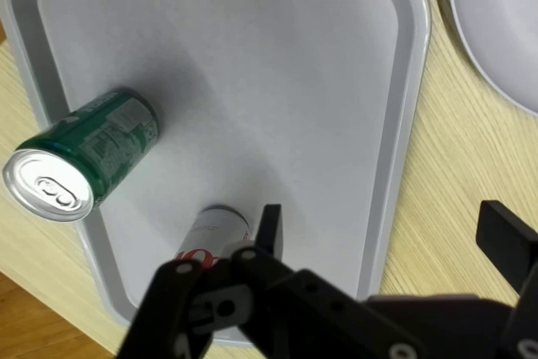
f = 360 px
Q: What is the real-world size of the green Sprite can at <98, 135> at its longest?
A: 11.0cm.
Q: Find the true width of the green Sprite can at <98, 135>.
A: 5.6cm.
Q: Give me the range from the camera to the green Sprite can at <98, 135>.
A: 23.7cm.
